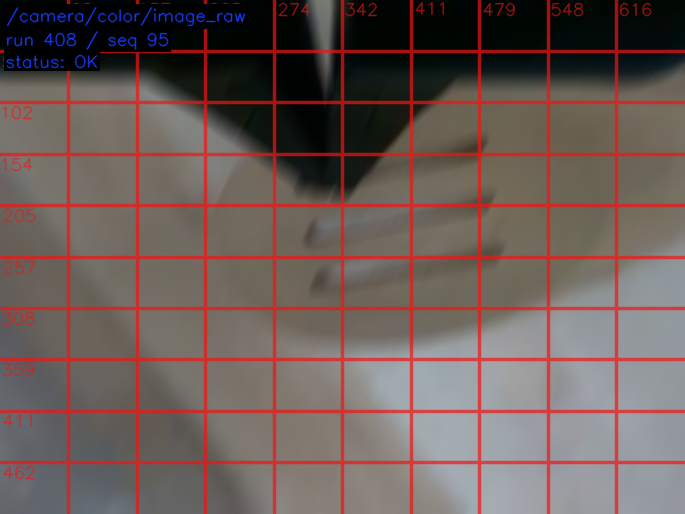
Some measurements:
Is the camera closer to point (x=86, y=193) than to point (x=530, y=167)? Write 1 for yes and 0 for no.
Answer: 0
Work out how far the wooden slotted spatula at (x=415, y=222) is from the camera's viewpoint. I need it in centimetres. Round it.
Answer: Approximately 11 centimeters.
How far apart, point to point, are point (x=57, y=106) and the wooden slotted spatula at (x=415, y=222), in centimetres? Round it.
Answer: ~10 centimeters
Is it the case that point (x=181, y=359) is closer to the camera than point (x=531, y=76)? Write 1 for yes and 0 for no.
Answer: 0
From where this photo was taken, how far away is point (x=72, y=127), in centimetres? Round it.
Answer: Maybe 12 centimeters.
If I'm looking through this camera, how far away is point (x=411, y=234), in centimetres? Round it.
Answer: That's 11 centimeters.
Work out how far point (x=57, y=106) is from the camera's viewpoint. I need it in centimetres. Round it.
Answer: 12 centimeters from the camera.
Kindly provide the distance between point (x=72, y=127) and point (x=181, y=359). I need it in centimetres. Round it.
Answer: It's about 7 centimeters.
